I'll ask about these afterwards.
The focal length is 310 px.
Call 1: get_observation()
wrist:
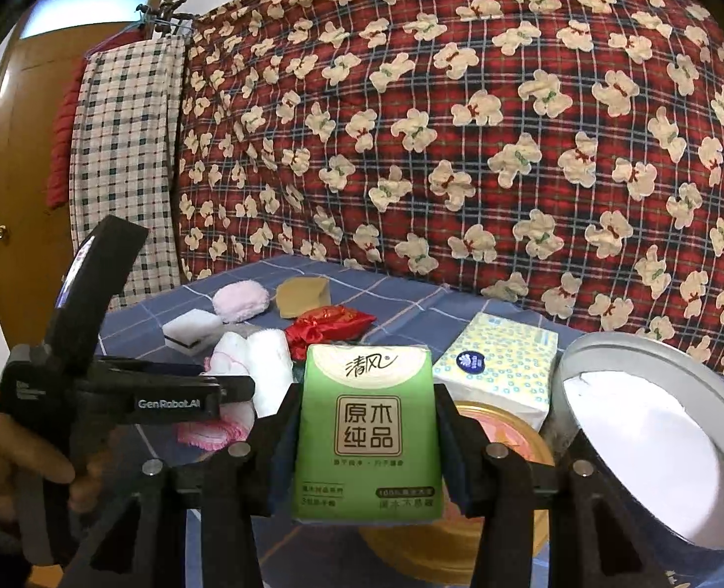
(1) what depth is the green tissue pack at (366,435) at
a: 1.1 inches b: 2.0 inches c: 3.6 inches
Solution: c
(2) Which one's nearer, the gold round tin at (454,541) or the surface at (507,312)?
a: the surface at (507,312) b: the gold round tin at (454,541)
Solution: b
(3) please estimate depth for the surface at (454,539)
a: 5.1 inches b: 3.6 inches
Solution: b
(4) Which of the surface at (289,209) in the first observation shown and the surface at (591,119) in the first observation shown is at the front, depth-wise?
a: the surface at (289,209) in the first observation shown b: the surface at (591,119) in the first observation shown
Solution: b
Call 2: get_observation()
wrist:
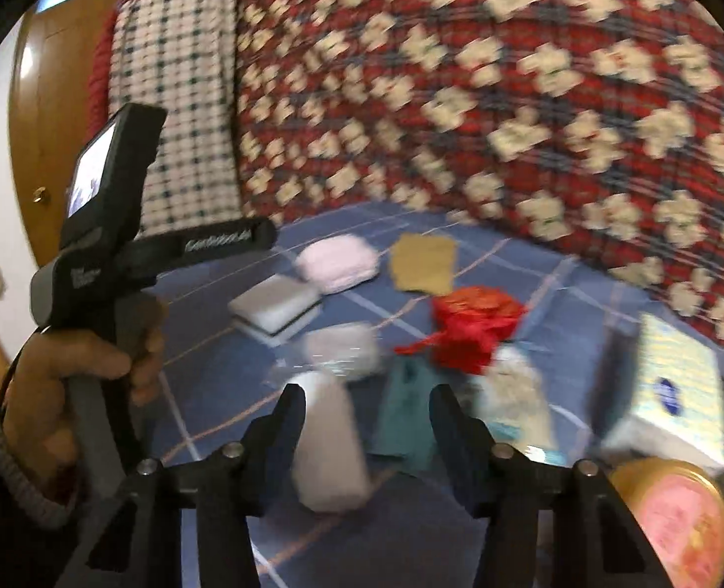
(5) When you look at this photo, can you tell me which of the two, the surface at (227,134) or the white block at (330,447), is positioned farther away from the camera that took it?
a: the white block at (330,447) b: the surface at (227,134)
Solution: b
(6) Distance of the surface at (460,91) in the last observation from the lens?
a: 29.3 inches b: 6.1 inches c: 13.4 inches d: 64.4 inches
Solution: c
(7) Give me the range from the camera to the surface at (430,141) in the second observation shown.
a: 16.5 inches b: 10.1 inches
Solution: a
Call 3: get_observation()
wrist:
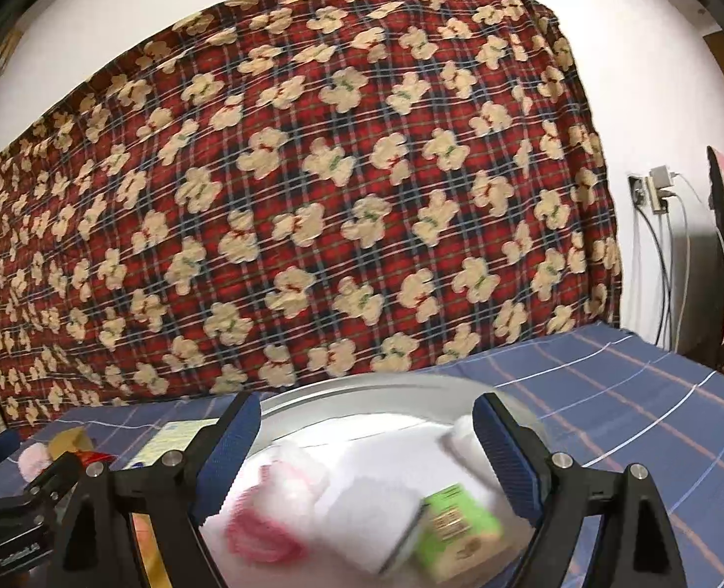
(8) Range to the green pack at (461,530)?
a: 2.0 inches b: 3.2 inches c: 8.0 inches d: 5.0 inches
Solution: d
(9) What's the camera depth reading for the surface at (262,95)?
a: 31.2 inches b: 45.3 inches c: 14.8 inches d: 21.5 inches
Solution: c
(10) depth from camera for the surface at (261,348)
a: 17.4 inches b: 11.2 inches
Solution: a
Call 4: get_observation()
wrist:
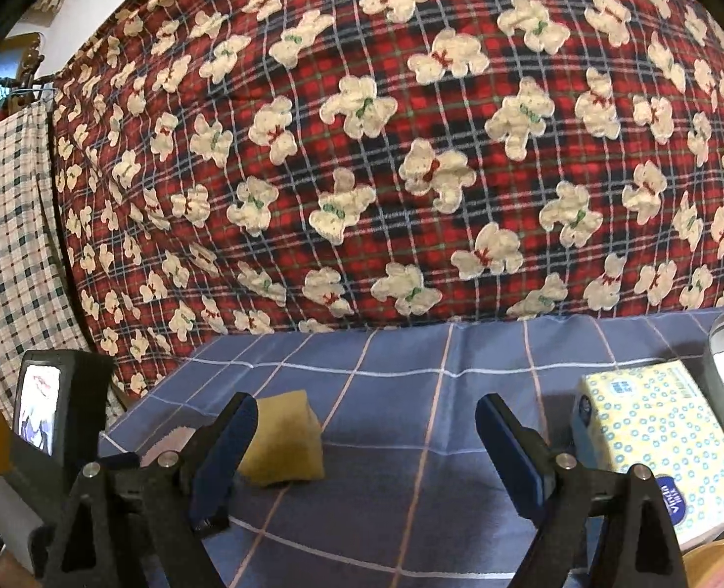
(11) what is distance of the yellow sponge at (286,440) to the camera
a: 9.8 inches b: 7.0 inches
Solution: b
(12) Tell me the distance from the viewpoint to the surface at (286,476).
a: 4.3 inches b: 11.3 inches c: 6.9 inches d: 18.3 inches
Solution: c
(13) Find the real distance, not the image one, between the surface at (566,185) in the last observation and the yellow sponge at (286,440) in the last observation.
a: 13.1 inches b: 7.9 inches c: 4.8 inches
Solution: a
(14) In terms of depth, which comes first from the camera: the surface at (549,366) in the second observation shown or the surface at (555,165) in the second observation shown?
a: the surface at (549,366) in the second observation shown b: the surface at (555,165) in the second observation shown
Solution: a
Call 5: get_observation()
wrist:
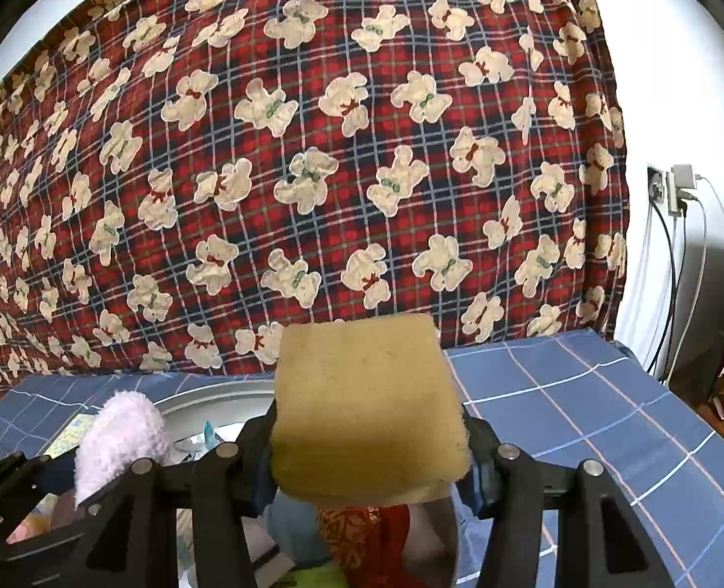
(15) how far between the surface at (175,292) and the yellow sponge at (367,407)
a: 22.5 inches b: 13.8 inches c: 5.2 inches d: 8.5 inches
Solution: b
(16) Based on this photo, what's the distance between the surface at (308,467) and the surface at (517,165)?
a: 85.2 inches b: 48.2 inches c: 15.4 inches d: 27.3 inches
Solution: c
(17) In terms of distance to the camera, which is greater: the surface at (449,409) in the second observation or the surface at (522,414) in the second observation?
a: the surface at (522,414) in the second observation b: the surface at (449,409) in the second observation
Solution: a
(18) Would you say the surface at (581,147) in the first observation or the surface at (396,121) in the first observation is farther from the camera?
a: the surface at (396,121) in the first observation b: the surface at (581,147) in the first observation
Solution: a
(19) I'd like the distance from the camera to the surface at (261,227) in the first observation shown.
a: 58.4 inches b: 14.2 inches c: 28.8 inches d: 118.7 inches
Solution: c
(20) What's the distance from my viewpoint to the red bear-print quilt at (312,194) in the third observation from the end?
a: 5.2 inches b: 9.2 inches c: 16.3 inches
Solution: c
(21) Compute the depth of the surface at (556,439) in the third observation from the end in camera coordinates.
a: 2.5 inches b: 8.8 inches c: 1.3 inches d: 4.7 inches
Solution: b
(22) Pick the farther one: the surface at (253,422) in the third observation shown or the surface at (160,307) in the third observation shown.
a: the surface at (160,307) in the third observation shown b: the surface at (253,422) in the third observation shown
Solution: a
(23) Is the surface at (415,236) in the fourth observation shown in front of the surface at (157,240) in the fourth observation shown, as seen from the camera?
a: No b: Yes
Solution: b
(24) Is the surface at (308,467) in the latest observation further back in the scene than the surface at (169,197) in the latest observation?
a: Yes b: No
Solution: b
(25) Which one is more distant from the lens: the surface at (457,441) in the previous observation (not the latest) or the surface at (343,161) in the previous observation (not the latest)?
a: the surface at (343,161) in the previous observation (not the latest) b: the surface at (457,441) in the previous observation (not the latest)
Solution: a
